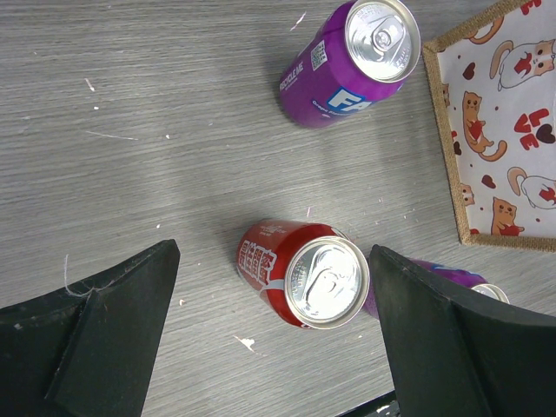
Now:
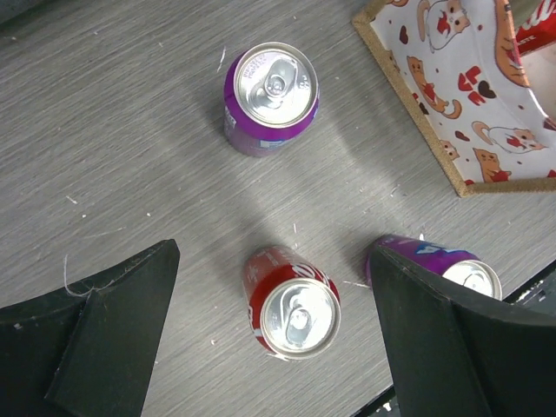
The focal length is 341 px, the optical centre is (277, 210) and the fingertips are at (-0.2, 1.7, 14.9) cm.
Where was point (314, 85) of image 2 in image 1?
[415, 57]
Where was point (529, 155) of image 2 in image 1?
[553, 212]
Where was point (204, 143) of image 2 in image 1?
[252, 91]
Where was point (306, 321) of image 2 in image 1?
[332, 286]
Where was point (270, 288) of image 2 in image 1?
[304, 240]
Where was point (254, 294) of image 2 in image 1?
[281, 242]
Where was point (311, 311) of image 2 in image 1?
[339, 277]
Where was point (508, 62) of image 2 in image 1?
out of view
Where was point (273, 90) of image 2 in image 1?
[380, 42]
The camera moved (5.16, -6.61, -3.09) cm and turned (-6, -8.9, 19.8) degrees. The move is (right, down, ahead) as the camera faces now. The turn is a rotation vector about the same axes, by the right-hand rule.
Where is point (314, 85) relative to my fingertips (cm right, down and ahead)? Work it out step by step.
In image 1: (415, 57)
Lens distortion: small
Corrected for the turn = (415, 57) rotated by (6, 8.9, -19.8) degrees = (414, -54)
Parallax in y = -54 - 85 = -139 px
Pixels from centre = -54 - 210 = -264 px
Depth = (focal length · move down - pixels from centre · move ahead) / parallax = (341 · (-6.61) - (-264) · (-3.09)) / (-139) = (-2254.01 - 815.76) / (-139) = -3069.77 / (-139) = 22.1 cm
Right of the camera = (x - centre x) · depth / focal length = (314 - 277) · 22.1 / 341 = 2.4 cm
Down from the camera = (y - centre y) · depth / focal length = (85 - 210) · 22.1 / 341 = -8.1 cm
Offset = (right, down, depth) - fingertips = (2.4, -8.1, 22.1) - (-0.2, 1.7, 14.9) = (2.6, -9.8, 7.2) cm
Is that point where the fingertips would close? no
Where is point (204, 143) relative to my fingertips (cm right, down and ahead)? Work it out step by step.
In image 1: (252, 91)
Lens distortion: small
Corrected for the turn = (252, 91) rotated by (6, 8.9, -19.8) degrees = (258, 58)
Parallax in y = 58 - 143 = -85 px
Pixels from centre = 58 - 210 = -152 px
Depth = (focal length · move down - pixels from centre · move ahead) / parallax = (341 · (-6.61) - (-152) · (-3.09)) / (-85) = (-2254.01 - 469.68) / (-85) = -2723.69 / (-85) = 32.0 cm
Right of the camera = (x - centre x) · depth / focal length = (204 - 277) · 32.0 / 341 = -6.9 cm
Down from the camera = (y - centre y) · depth / focal length = (143 - 210) · 32.0 / 341 = -6.3 cm
Offset = (right, down, depth) - fingertips = (-6.9, -6.3, 32.0) - (-0.2, 1.7, 14.9) = (-6.7, -8.0, 17.1) cm
Is that point where the fingertips would close? no
